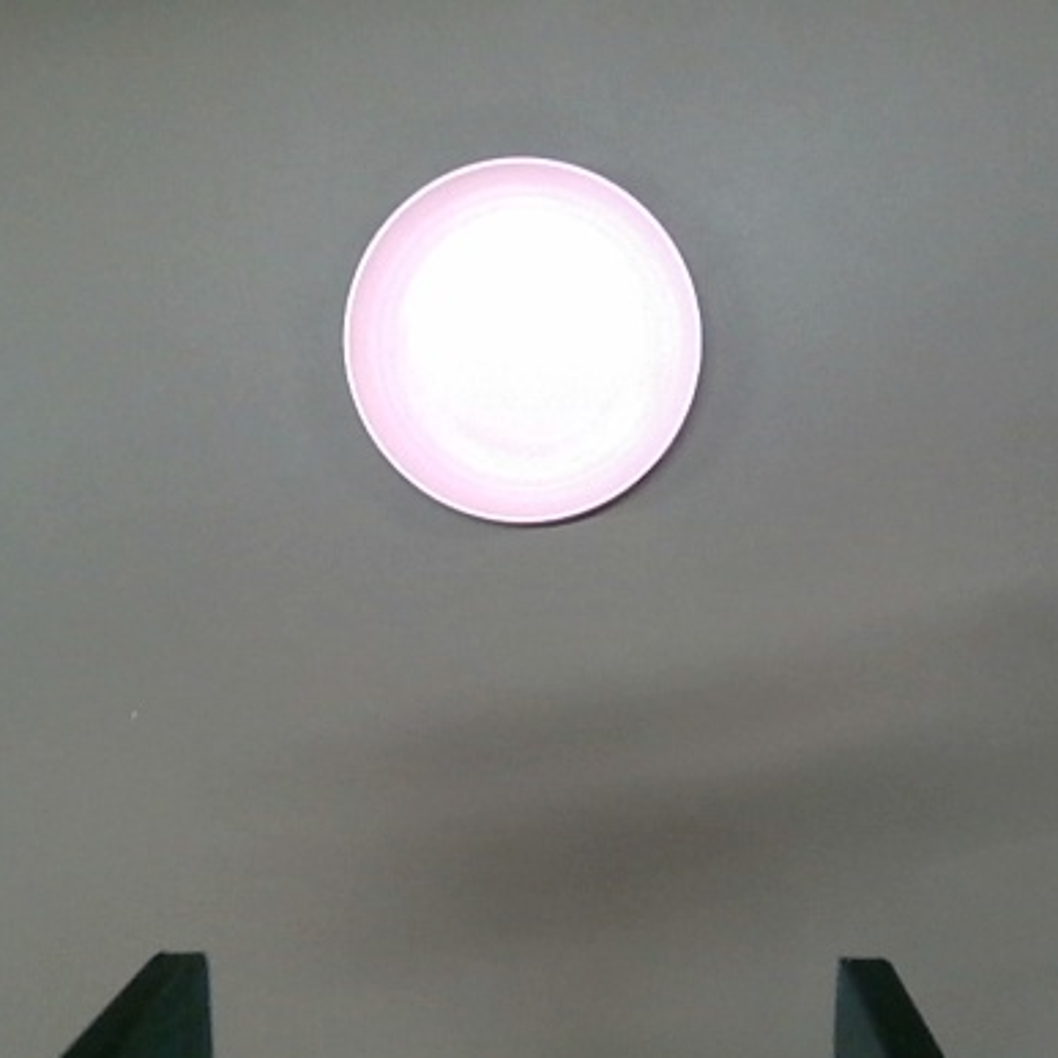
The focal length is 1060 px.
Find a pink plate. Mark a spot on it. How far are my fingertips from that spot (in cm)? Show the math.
Where the fingertips would meet: pixel (527, 981), depth: about 16.4 cm
Pink plate: pixel (520, 334), depth: about 59.7 cm
Ahead = object depth - fingertip depth = 59.7 - 16.4 = 43.3 cm
Right of the fingertips: about -3.1 cm
Down from the fingertips: about -20.0 cm
Total distance = sqrt(ahead^2 + right^2 + down^2) = sqrt(43.3^2 + (-3.1)^2 + (-20.0)^2) = 47.8 cm
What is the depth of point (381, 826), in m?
0.647
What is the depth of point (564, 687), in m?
0.632
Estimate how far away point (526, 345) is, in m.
0.598
